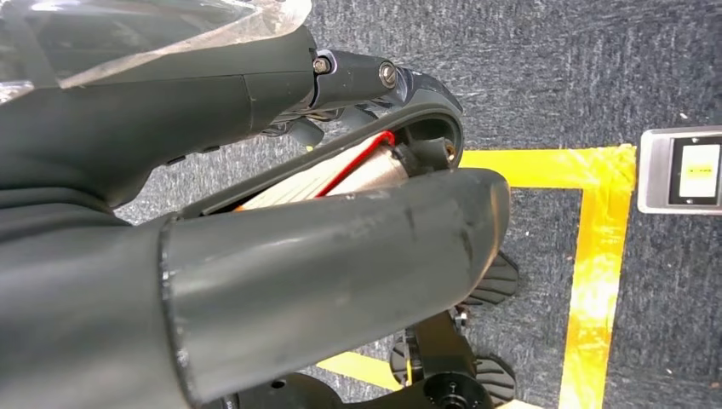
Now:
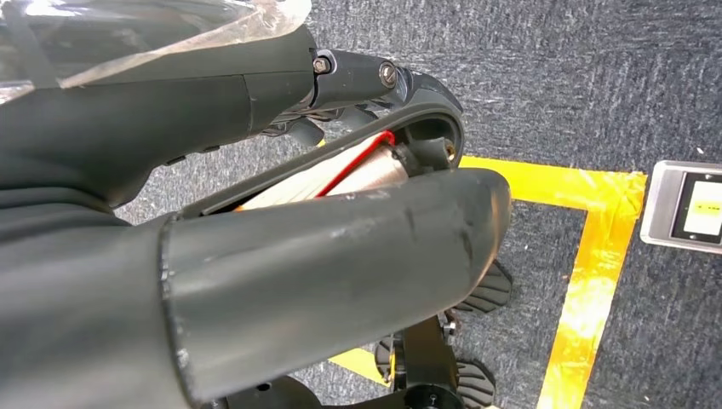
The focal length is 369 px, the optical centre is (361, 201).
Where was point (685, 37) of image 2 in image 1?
[652, 8]
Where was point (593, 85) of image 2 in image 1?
[571, 66]
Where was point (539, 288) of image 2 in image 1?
[545, 273]
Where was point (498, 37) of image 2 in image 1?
[473, 32]
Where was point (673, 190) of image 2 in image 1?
[663, 158]
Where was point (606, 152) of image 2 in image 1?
[593, 129]
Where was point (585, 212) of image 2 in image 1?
[580, 191]
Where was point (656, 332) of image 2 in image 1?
[669, 302]
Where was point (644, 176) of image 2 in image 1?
[633, 148]
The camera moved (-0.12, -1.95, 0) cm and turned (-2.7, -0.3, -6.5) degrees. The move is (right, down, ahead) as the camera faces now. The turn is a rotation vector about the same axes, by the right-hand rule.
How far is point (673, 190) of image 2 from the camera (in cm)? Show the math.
In image 1: (663, 158)
Lens distortion: small
Corrected for the turn = (663, 158) rotated by (2.7, 0.3, 6.5) degrees = (672, 175)
Shift in y = 175 - 190 = -15 px
Pixels from centre = 175 - 201 = -26 px
Depth = (focal length * move down - pixels from centre * move ahead) / shift = (369 * (-1.95) - (-26) * 0) / (-15) = (-719.55 - 0) / (-15) = -719.55 / (-15) = 48.0 cm
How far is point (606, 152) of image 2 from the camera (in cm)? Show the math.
In image 1: (593, 129)
Lens distortion: small
Corrected for the turn = (593, 129) rotated by (2.7, 0.3, 6.5) degrees = (605, 138)
Shift in y = 138 - 152 = -14 px
Pixels from centre = 138 - 201 = -63 px
Depth = (focal length * move down - pixels from centre * move ahead) / shift = (369 * (-1.95) - (-63) * 0) / (-14) = (-719.55 - 0) / (-14) = -719.55 / (-14) = 51.4 cm
